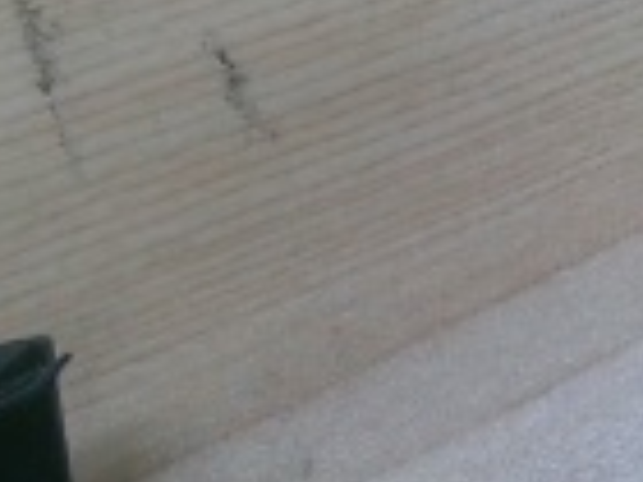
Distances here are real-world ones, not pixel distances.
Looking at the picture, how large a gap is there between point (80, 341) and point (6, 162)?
2.6 centimetres

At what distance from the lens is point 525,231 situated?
0.362 ft

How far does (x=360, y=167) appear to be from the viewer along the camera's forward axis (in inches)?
4.61

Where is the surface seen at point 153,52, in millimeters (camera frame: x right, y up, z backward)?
(-20, 23, -129)

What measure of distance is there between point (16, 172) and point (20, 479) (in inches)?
2.06

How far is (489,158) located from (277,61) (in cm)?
3.0

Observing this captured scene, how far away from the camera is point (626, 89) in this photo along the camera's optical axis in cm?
11.9

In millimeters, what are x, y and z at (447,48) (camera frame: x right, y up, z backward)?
(16, 24, -125)

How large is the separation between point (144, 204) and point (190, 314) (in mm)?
16

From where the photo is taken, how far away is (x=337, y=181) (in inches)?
4.59

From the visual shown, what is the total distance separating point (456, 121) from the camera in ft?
0.390

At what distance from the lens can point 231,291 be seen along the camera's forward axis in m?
0.111

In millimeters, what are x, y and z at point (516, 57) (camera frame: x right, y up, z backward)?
(24, 23, -123)

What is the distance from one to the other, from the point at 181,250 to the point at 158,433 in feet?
0.071

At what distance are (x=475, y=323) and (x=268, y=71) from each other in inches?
1.67

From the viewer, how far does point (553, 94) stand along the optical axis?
119mm

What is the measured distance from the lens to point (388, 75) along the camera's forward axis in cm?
12.4

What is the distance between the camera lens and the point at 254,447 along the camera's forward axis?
0.102m
